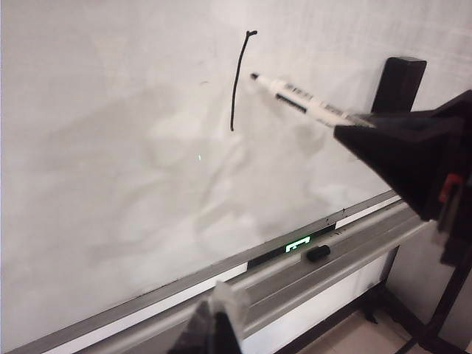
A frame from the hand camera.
The Euclidean distance from the gripper fingertips to the black cap at pixel column 318, row 253 is 15.5 in.
